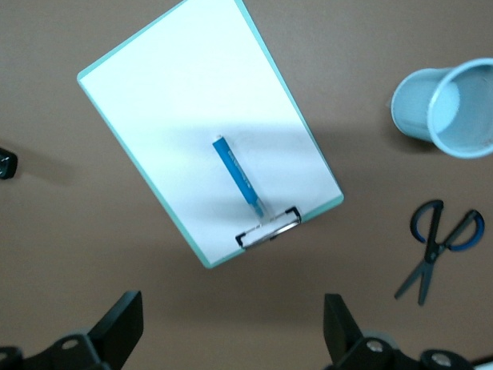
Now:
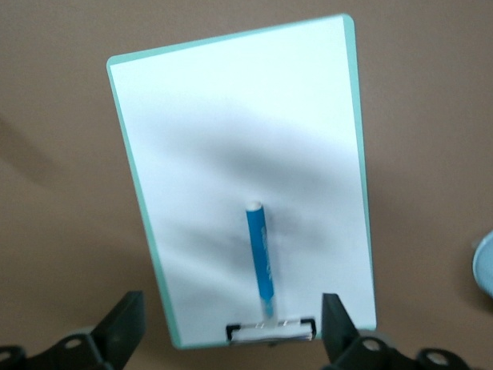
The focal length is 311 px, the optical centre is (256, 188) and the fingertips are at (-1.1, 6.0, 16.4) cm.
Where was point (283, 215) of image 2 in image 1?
[241, 138]
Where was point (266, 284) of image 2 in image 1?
[248, 192]
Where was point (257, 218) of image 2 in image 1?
[222, 146]
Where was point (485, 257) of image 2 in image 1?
[398, 110]
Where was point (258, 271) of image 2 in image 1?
[239, 184]
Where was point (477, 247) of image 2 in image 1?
[391, 105]
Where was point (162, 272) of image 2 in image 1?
[175, 214]
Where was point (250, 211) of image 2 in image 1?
[215, 142]
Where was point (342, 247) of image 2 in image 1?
[291, 145]
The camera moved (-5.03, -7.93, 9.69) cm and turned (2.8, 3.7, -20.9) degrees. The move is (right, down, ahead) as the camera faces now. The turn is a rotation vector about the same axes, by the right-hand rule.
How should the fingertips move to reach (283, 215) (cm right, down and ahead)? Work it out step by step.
Match in image 1: (241, 138)
Lens distortion: small
With the camera's turn undone = (241, 138) rotated by (-2.8, -3.7, 20.9) degrees = (237, 147)
Disparity in y = 147 − 215 = -68 px
Pixels from centre = 147 − 188 = -41 px
Depth = (focal length × move down − pixels from centre × move ahead) ÷ disparity = (311 × (-7.93) − (-41) × 9.69) ÷ (-68) = (-2466.23 − (-397.29)) ÷ (-68) = -2068.94 ÷ (-68) = 30.4 cm
Right of the camera = (x − centre x) × depth ÷ focal length = (283 − 256) × 30.4 ÷ 311 = 2.6 cm
Down from the camera = (y − centre y) × depth ÷ focal length = (215 − 188) × 30.4 ÷ 311 = 2.6 cm
From the fingertips = (right, down, depth) − fingertips = (2.6, 2.6, 30.4) − (-1.1, 6.0, 16.4) = (3.7, -3.4, 14.0) cm
Is that point where the fingertips would close? no
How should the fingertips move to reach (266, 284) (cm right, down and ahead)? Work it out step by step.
Match in image 1: (248, 192)
Lens distortion: small
With the camera's turn undone = (248, 192) rotated by (-2.8, -3.7, 20.9) degrees = (225, 200)
Disparity in y = 200 − 284 = -84 px
Pixels from centre = 200 − 188 = 12 px
Depth = (focal length × move down − pixels from centre × move ahead) ÷ disparity = (311 × (-7.93) − 12 × 9.69) ÷ (-84) = (-2466.23 − 116.28) ÷ (-84) = -2582.51 ÷ (-84) = 30.7 cm
Right of the camera = (x − centre x) × depth ÷ focal length = (266 − 256) × 30.7 ÷ 311 = 1.0 cm
Down from the camera = (y − centre y) × depth ÷ focal length = (284 − 188) × 30.7 ÷ 311 = 9.5 cm
From the fingertips = (right, down, depth) − fingertips = (1.0, 9.5, 30.7) − (-1.1, 6.0, 16.4) = (2.1, 3.5, 14.3) cm
Is that point where the fingertips would close? no
